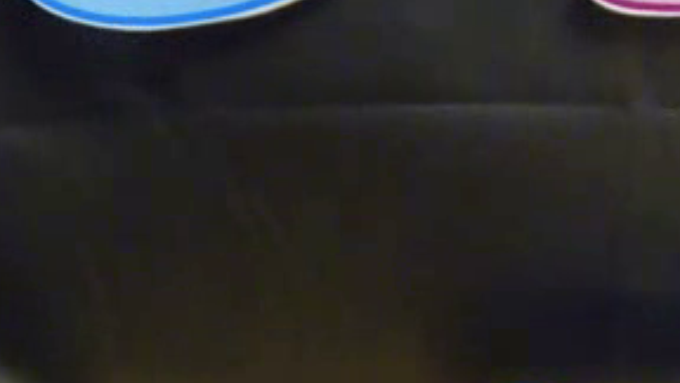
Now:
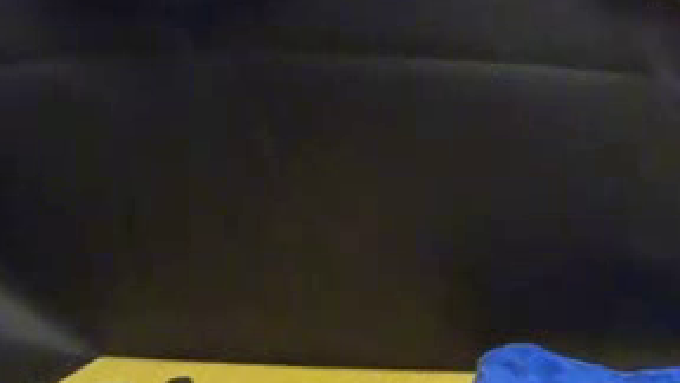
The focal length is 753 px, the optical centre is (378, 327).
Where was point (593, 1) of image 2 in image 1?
[567, 31]
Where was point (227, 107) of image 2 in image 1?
[197, 165]
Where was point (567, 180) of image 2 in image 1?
[552, 219]
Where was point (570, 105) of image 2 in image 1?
[549, 141]
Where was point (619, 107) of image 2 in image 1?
[600, 140]
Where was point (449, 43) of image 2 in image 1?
[420, 86]
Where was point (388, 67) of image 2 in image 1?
[359, 114]
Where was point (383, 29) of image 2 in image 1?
[351, 75]
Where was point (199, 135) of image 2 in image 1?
[171, 195]
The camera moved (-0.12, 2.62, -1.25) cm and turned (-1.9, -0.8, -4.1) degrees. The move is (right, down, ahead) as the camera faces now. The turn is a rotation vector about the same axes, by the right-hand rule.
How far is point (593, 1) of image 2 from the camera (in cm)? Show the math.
Same point in image 1: (567, 31)
Lens distortion: too large to triangulate
Depth ≈ 46.1 cm
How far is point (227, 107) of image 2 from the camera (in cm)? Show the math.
Same point in image 1: (197, 165)
Lens distortion: too large to triangulate
Depth ≈ 52.1 cm
